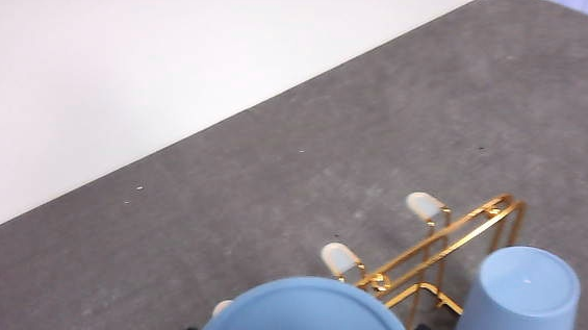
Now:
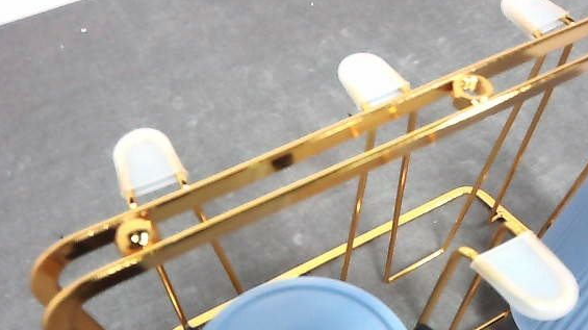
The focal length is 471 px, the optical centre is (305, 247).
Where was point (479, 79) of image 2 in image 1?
[384, 277]
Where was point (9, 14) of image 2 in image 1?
[83, 179]
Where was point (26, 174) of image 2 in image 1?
[118, 303]
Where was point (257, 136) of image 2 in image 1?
[274, 258]
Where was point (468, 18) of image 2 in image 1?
[414, 151]
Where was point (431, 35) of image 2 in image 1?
[388, 168]
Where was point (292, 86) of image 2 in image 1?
[294, 218]
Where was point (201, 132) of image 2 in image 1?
[235, 259]
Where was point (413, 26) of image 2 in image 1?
[375, 162]
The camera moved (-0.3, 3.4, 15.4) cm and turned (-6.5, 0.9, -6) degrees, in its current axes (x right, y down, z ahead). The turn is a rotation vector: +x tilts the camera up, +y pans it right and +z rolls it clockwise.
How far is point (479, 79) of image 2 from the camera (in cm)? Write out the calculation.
In image 1: (384, 277)
Lens distortion: small
Corrected for the turn = (384, 277) rotated by (6.5, -0.9, 6) degrees = (376, 231)
Shift in y = 231 - 79 = 152 px
Pixels from centre = 231 - 247 = -16 px
Depth = (focal length * move down - pixels from centre * move ahead) / shift = (471 * 3.4 - (-16) * 15.4) / 152 = (1601.4 - (-246.4)) / 152 = 1847.8 / 152 = 12.2 cm
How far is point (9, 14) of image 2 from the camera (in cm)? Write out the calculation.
In image 1: (83, 179)
Lens distortion: small
Corrected for the turn = (83, 179) rotated by (6.5, -0.9, 6) degrees = (79, 98)
Shift in y = 98 - 14 = 84 px
Pixels from centre = 98 - 247 = -149 px
Depth = (focal length * move down - pixels from centre * move ahead) / shift = (471 * 3.4 - (-149) * 15.4) / 84 = (1601.4 - (-2294.6)) / 84 = 3896 / 84 = 46.4 cm
